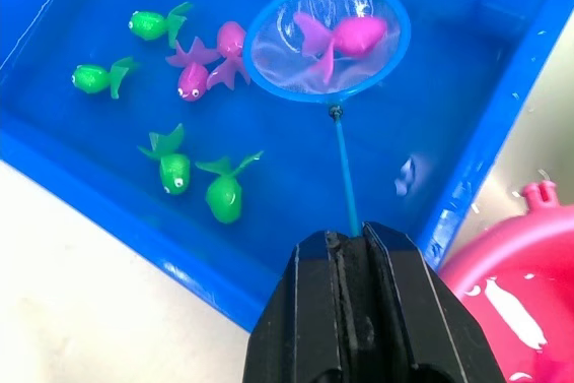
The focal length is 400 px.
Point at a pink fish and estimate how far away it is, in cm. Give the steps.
Location: (230, 36)
Opposite edges: (228, 21), (228, 87)
Size in the image = 87 - 21 = 66 px
True size ~ 3.8 cm
Distance from the camera = focal length * true size / size in the image = 400 * 3.8 / 66 = 23.0 cm
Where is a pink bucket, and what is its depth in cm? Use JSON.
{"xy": [553, 281], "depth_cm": 17.3}
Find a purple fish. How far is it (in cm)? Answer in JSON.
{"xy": [193, 81], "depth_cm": 22.1}
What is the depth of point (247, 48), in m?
0.187
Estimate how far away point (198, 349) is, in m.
0.206
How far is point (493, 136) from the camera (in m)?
0.151
